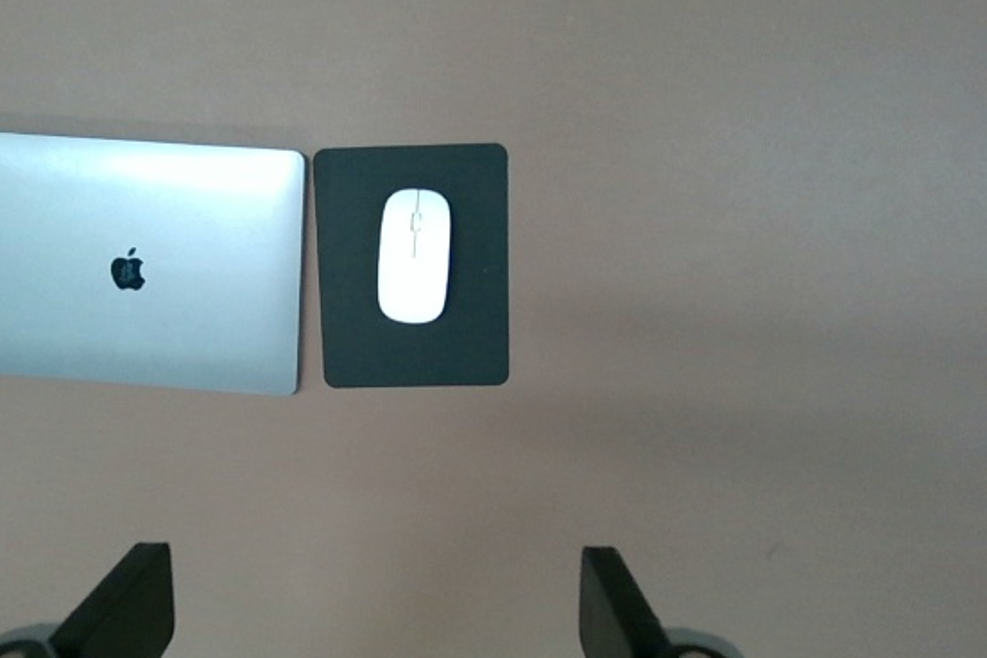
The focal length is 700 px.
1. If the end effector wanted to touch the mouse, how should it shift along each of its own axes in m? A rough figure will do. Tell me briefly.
0.01 m to the right, 0.08 m up and 0.43 m forward from the fingertips.
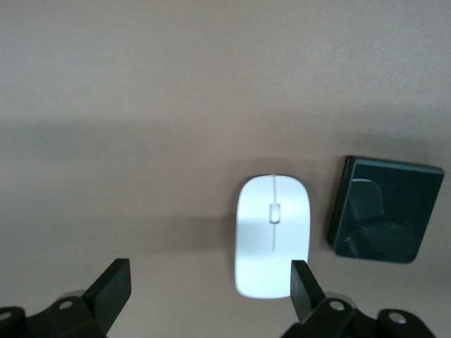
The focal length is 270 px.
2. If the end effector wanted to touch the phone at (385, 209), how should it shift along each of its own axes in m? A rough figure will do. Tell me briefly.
0.14 m to the right, 0.03 m up and 0.05 m forward from the fingertips.
